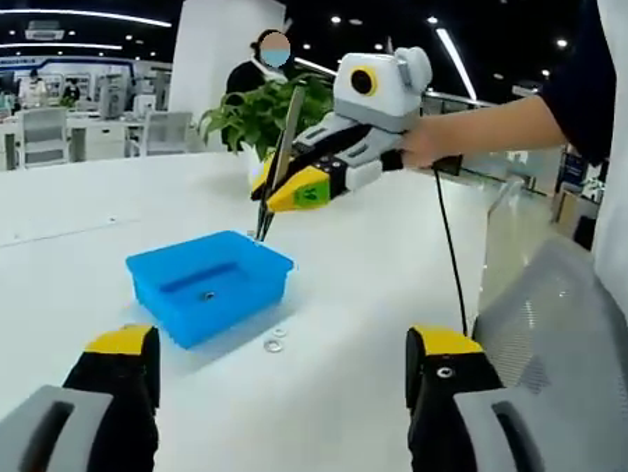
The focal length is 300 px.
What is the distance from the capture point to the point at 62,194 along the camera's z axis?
1.662 feet

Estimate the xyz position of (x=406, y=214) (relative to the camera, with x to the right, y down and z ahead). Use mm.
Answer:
(271, -58, 830)

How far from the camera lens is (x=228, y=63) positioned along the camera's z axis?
291.9 cm

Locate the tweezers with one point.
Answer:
(279,157)

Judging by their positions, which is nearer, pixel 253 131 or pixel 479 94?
pixel 253 131

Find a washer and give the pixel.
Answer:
(205, 295)

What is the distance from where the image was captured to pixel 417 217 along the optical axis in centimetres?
83.0

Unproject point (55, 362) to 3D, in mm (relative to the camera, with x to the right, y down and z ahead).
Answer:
(-230, 130, 175)

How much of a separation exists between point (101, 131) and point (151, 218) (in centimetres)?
230.2

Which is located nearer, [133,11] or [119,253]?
[119,253]

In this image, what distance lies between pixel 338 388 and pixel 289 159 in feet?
0.688

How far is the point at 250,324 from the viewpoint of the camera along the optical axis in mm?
316

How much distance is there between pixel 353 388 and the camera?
254 mm

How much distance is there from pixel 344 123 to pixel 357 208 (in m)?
0.541

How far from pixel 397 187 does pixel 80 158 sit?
8.617 feet

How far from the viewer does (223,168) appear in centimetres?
101.4

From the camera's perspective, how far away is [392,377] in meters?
0.271

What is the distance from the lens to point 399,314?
0.378 m

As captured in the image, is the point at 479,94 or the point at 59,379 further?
the point at 479,94
